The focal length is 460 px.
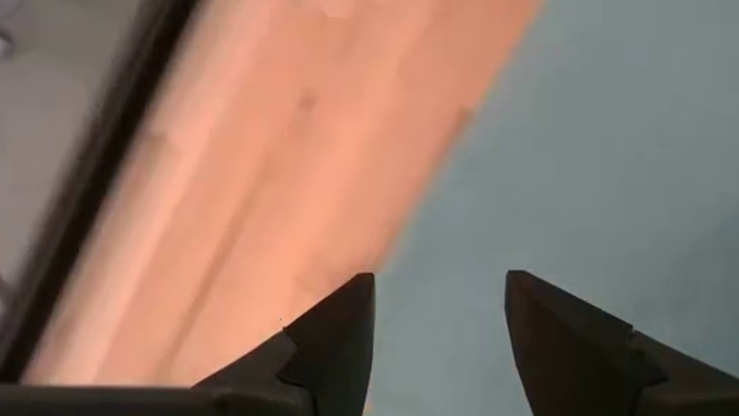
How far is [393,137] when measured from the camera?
0.710 ft

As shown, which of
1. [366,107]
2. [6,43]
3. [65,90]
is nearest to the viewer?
[366,107]

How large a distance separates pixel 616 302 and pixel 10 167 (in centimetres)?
230.2

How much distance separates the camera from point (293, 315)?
0.230 metres

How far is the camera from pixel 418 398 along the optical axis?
195 millimetres

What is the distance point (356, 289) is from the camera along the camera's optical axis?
94 millimetres

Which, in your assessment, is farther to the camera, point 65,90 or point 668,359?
point 65,90

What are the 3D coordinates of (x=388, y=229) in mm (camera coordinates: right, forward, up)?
(9, 212, -10)

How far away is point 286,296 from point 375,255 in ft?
0.174

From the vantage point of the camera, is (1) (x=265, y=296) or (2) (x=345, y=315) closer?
(2) (x=345, y=315)

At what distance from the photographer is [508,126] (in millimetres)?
193

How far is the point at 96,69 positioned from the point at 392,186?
187.2cm

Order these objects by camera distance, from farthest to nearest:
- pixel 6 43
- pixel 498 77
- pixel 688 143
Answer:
pixel 6 43
pixel 498 77
pixel 688 143

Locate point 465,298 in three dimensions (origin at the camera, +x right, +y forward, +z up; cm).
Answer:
(4.0, 19.1, -3.8)

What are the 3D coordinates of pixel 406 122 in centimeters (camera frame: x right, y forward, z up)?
(1.7, 21.4, 4.0)

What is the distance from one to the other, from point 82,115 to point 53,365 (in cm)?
170.6

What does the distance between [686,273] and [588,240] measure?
3.5 centimetres

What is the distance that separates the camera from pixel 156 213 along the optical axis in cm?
28.2

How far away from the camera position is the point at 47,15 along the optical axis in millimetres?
1907

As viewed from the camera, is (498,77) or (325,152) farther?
(325,152)

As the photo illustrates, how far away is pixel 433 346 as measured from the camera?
19.5cm

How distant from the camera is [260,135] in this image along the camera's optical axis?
0.253 metres

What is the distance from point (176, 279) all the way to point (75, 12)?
2.009 m
